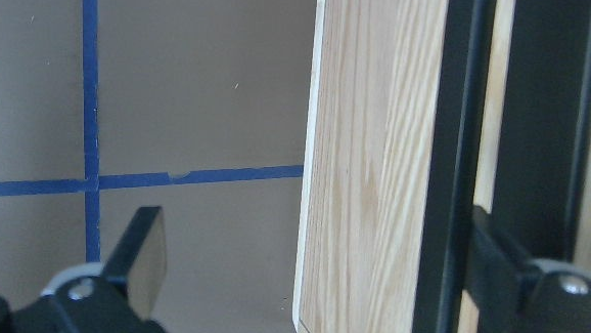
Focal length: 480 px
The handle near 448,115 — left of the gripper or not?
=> No.
